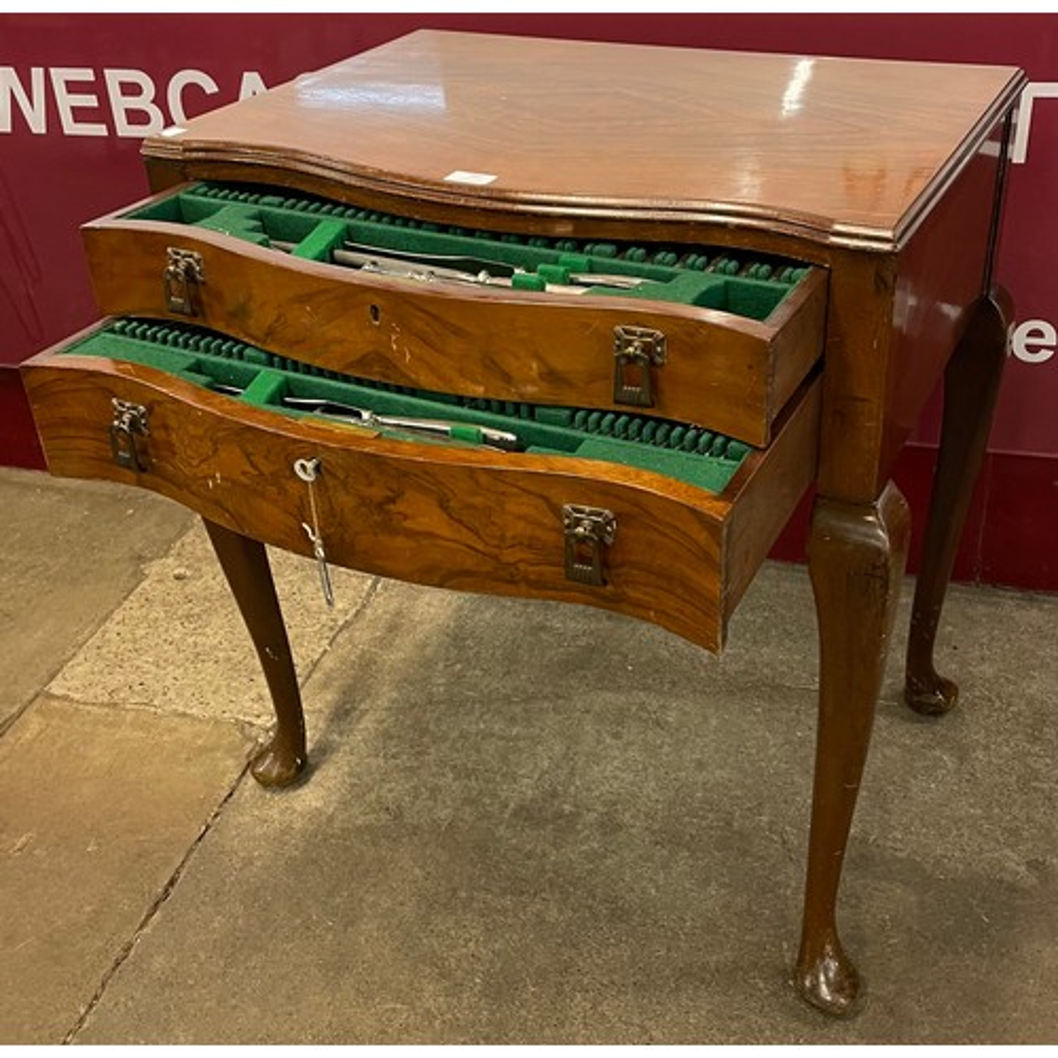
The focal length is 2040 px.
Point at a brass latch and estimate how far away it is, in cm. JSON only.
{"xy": [587, 542], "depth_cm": 155.7}
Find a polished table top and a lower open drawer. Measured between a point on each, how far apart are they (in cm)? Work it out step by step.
Polished table top: pixel (627, 132), depth ≈ 182.6 cm
Lower open drawer: pixel (430, 485), depth ≈ 160.3 cm
Offset in the image plane ≈ 36.2 cm
Depth offset = 182.6 − 160.3 = 22.3 cm
Total distance = √(offset in the image plane² + depth offset²) = √(36.2² + 22.3²) = 42.5 cm
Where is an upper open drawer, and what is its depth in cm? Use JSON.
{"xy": [472, 305], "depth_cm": 159.4}
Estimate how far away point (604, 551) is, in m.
1.56
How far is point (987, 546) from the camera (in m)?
2.50
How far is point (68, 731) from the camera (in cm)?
232.9
